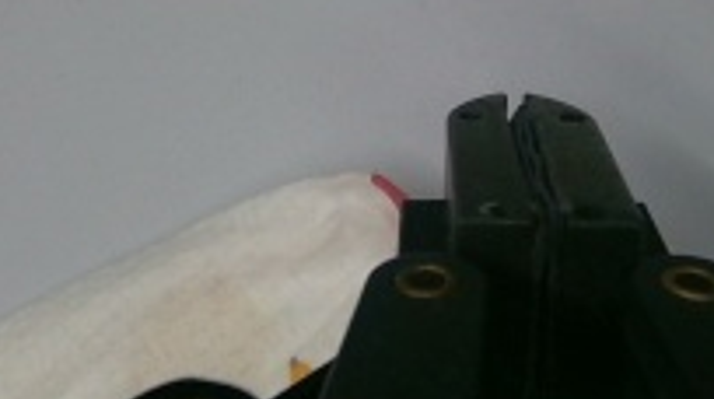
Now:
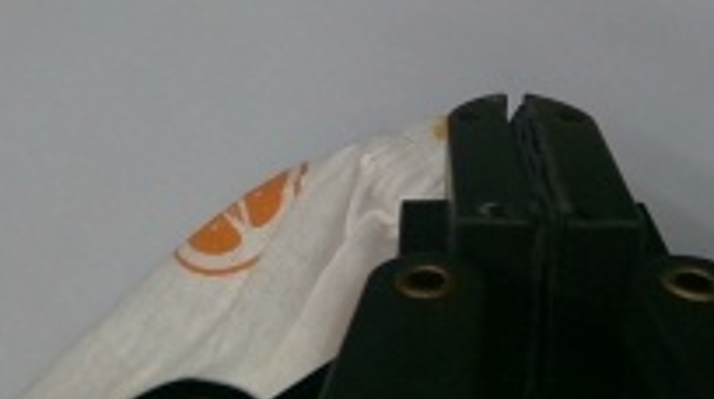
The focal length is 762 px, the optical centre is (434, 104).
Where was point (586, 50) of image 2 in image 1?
out of view
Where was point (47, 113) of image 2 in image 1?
[207, 151]
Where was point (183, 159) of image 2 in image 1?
hidden
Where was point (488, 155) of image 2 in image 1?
on the gripper
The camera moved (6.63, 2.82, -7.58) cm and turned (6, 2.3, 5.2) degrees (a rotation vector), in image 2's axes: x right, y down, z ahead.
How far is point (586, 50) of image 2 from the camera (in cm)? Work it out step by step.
Same point in image 1: out of view, so can't triangulate
Depth by eye ~ 20.5 cm
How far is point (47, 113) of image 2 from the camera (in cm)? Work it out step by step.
Same point in image 1: (207, 151)
Lens distortion: small
Corrected for the turn = (207, 151) rotated by (-6, -2.3, -5.2) degrees = (179, 255)
Disparity in y = 255 - 113 = 142 px
Pixels from centre = 255 - 104 = 151 px
Depth = (focal length * move down - pixels from centre * move ahead) / disparity = (762 * 2.82 - 151 * (-7.58)) / 142 = (2148.84 - (-1144.58)) / 142 = 3293.42 / 142 = 23.2 cm
